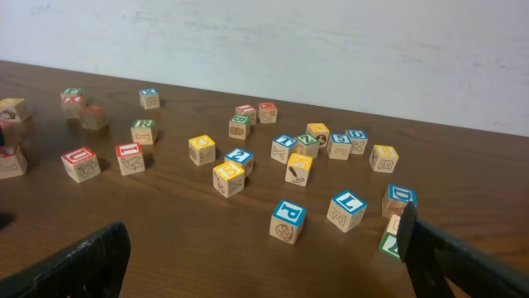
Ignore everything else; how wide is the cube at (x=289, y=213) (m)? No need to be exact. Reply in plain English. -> The real width of the cube at (x=289, y=213) is roughly 0.03 m.
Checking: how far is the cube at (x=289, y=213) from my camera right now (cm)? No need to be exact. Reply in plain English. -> The camera is separated from the cube at (x=289, y=213) by 29 cm.
